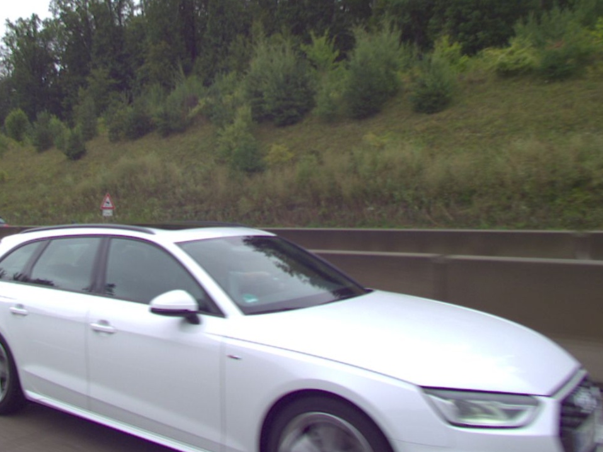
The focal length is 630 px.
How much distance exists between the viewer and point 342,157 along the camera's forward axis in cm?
3555

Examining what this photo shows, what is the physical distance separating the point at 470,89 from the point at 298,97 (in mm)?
10967

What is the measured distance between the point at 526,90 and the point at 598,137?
9.05 meters

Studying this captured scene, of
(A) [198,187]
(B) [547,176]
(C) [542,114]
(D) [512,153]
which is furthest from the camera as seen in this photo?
(A) [198,187]

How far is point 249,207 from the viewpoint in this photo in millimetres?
35911

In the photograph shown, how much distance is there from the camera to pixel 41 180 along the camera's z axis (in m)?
55.1

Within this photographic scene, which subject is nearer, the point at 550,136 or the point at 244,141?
the point at 550,136

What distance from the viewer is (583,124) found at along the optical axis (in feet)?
108

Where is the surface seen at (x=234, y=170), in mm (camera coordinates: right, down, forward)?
(-4295, -3472, 39986)

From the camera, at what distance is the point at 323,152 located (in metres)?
39.6

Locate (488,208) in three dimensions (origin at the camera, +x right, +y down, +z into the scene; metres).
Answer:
(7.94, -0.78, 29.61)

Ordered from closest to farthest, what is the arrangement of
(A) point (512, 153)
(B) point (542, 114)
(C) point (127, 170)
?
(A) point (512, 153), (B) point (542, 114), (C) point (127, 170)

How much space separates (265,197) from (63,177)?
2610 centimetres

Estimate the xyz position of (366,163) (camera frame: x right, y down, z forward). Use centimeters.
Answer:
(325, -323, 3427)

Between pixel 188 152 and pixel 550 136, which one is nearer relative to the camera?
pixel 550 136

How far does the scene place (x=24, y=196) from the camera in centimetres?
5123

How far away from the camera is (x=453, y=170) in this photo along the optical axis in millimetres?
31801

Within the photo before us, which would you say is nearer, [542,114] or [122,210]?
[542,114]

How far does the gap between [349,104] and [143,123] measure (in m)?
21.9

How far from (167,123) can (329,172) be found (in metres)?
22.9

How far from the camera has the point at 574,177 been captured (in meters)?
28.7

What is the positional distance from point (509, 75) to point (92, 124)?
39345 millimetres

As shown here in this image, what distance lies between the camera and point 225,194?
37.5 m
